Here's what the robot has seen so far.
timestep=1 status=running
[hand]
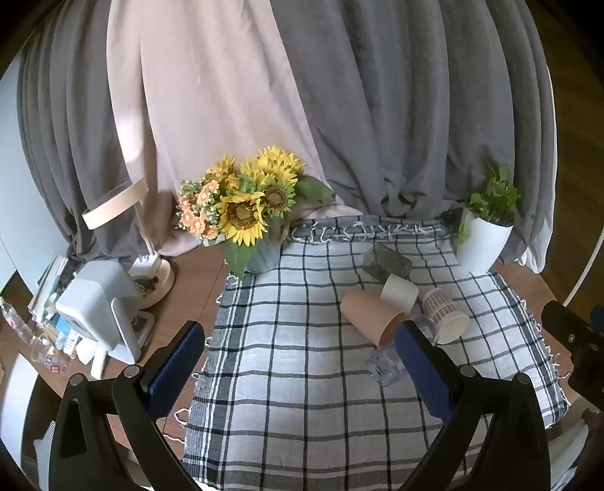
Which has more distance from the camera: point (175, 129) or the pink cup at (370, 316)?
Point (175, 129).
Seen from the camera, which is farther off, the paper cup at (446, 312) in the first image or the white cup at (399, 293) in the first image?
The white cup.
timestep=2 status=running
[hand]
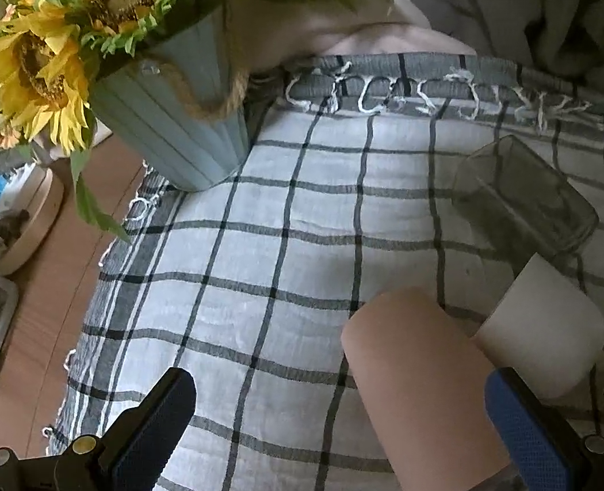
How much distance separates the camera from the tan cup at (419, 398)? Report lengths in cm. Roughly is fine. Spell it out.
Fourteen centimetres.
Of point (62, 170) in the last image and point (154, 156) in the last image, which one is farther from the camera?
Point (62, 170) in the last image.
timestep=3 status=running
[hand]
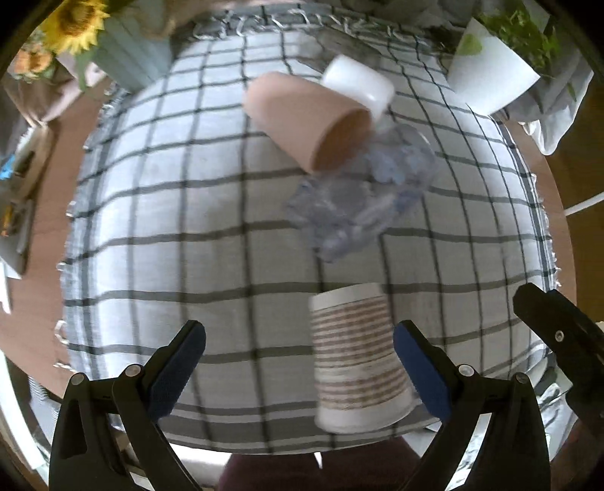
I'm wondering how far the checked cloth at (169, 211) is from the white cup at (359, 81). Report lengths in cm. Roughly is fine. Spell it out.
Twenty-two centimetres.
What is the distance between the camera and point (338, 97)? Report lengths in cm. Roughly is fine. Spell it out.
Fourteen centimetres.
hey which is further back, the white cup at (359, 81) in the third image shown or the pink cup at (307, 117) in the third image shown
The white cup.
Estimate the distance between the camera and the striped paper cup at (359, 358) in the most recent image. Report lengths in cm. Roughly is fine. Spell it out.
Thirteen centimetres.
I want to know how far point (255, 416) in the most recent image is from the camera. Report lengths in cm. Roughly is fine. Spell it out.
Seventeen centimetres.
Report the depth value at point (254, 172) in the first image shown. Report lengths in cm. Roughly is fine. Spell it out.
Forty centimetres.
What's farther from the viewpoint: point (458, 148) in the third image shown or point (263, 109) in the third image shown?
Point (458, 148) in the third image shown.
